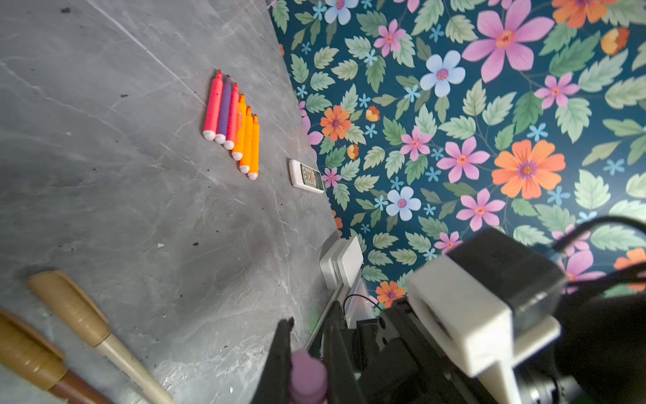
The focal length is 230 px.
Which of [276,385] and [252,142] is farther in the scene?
[252,142]

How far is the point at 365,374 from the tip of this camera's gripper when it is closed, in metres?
0.059

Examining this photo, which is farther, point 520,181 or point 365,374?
point 520,181

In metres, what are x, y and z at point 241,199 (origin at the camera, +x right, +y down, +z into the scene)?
(-0.104, -0.006, 0.332)

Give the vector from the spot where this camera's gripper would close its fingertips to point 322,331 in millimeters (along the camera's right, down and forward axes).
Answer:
(19, 172, 323)

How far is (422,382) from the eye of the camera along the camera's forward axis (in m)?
0.123

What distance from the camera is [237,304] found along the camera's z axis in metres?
0.281

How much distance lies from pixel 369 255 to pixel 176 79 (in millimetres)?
617

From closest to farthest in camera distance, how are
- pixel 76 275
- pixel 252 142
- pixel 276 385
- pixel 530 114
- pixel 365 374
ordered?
1. pixel 276 385
2. pixel 365 374
3. pixel 76 275
4. pixel 252 142
5. pixel 530 114

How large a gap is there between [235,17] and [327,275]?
52.2 centimetres

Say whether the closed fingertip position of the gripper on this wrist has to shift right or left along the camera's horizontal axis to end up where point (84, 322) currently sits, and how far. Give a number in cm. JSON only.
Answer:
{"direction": "left", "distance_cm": 15.6}

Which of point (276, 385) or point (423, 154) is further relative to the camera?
point (423, 154)

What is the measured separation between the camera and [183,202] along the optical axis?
250 mm

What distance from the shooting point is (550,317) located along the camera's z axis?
3.59 inches

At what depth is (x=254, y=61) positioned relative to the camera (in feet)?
1.513

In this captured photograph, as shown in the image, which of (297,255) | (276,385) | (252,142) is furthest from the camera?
(297,255)

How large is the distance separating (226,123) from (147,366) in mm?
270

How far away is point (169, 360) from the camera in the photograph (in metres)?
0.202

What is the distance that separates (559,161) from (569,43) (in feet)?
0.686

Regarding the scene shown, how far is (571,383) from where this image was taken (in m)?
0.135

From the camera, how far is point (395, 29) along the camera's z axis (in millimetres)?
536

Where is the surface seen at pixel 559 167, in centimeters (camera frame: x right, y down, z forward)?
(52.1, -7.1, 47.5)

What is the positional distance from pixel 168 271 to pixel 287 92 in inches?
19.01

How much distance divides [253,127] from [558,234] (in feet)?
2.241

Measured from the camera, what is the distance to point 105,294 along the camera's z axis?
0.575 feet

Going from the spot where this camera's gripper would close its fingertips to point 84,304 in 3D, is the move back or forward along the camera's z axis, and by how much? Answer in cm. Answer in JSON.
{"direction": "forward", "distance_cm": 6.2}

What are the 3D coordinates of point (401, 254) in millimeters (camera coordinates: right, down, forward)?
(260, 139, 657)
